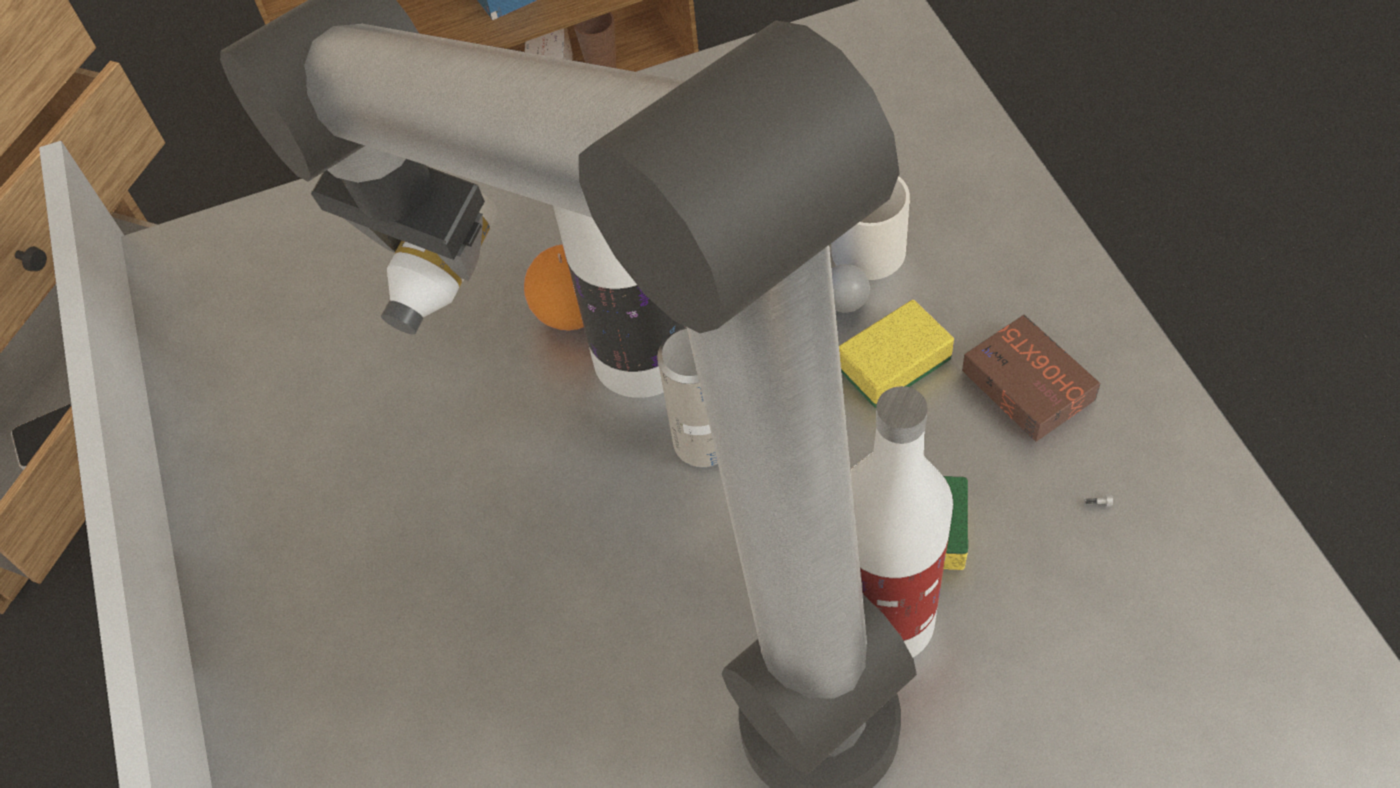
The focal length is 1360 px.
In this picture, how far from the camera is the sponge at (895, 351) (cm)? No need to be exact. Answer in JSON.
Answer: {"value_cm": 115}
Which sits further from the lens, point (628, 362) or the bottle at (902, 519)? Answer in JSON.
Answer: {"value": "point (628, 362)"}
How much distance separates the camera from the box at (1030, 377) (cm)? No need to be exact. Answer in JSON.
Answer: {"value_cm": 113}
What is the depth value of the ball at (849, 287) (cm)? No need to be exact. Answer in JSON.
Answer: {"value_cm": 119}
